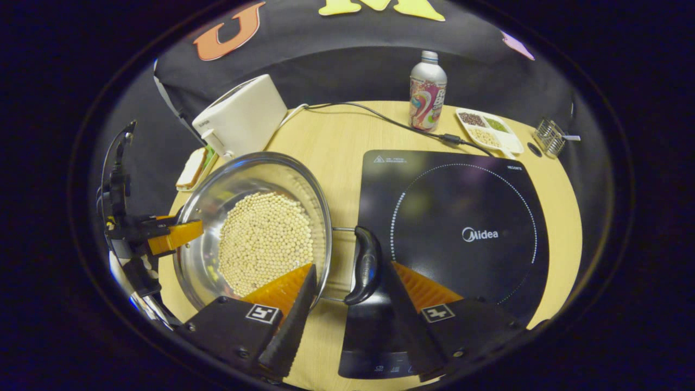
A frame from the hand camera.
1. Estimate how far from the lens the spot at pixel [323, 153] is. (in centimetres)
about 31.5 cm
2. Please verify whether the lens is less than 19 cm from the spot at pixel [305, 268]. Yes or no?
yes
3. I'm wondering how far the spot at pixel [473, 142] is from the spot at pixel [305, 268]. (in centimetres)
about 38.1 cm
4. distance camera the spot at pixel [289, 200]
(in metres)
about 0.224 m
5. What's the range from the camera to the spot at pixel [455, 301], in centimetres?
about 6.6 cm
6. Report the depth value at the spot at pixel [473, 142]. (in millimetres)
about 270 mm
